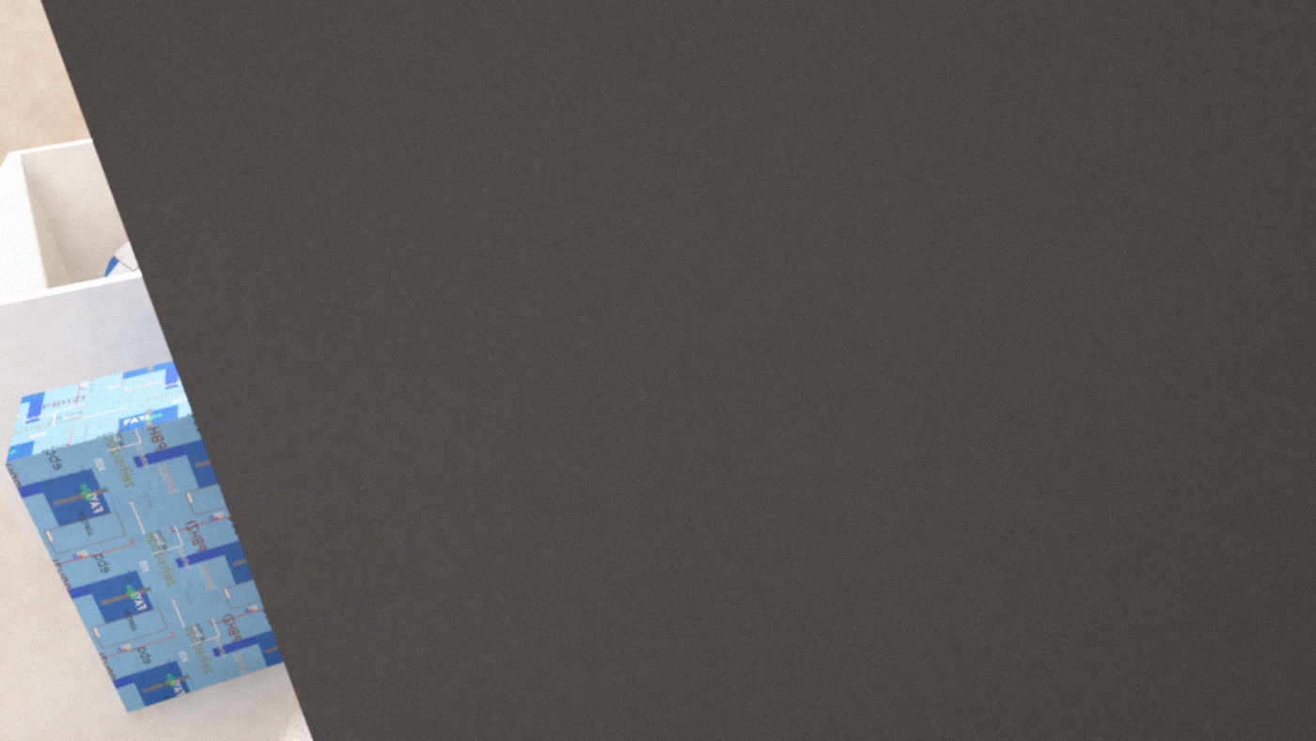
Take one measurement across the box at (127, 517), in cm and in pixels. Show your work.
Real size ≈ 16.7 cm
Edges: (78, 384), (191, 691)
Apparent size = √((191 - 78)² + (691 - 384)²) = 327 px
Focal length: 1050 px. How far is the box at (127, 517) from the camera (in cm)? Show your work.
Depth = focal length · real size / apparent size = 1050 · 16.7 / 327 = 53.6 cm
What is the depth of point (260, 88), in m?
0.288
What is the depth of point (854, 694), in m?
0.330
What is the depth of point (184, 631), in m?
0.522
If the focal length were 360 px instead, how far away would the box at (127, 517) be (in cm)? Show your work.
Depth = focal length · real size / apparent size = 360 · 16.7 / 327 = 18.4 cm
